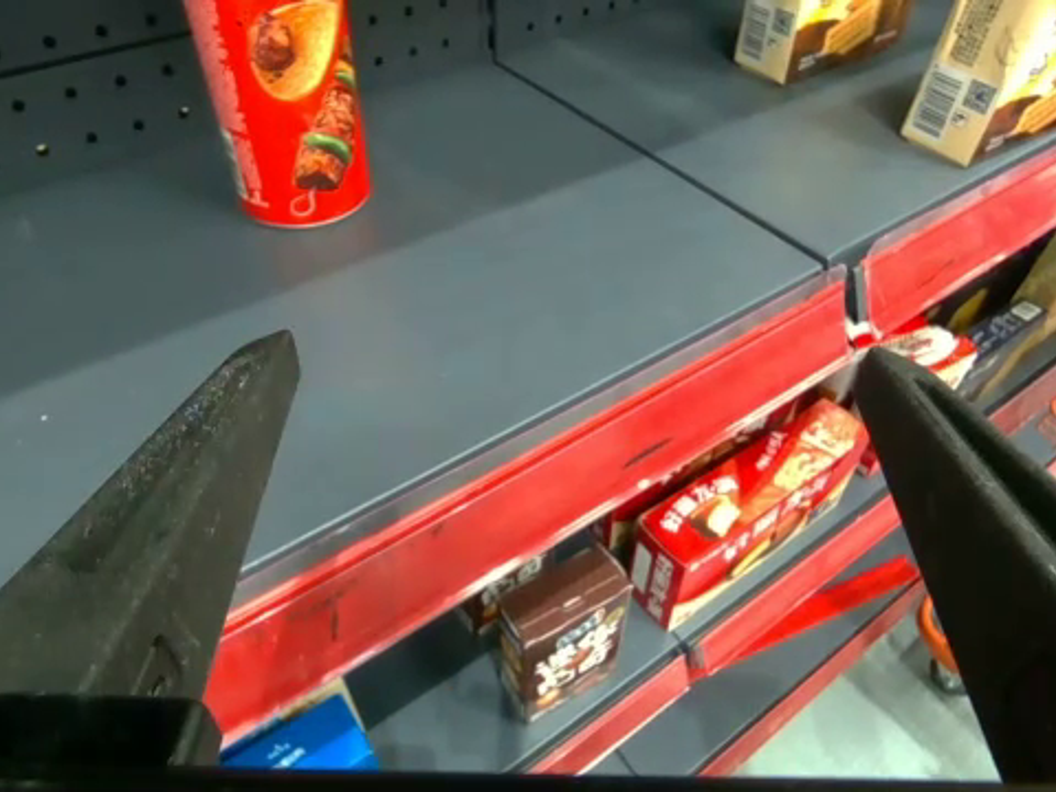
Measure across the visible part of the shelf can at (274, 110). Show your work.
Actual size ~ 6.0 cm
Opposite edges: (219, 117), (358, 100)
Size in the image = sqrt((358 - 219)**2 + (117 - 100)**2) = 140 px
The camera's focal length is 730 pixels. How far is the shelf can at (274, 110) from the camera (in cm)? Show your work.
Distance from the camera = focal length * actual size / size in the image = 730 * 6.0 / 140 = 31.3 cm
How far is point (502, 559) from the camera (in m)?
0.265
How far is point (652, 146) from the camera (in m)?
0.404
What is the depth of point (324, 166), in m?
0.330
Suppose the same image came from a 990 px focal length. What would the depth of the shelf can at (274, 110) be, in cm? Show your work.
Distance from the camera = focal length * actual size / size in the image = 990 * 6.0 / 140 = 42.4 cm
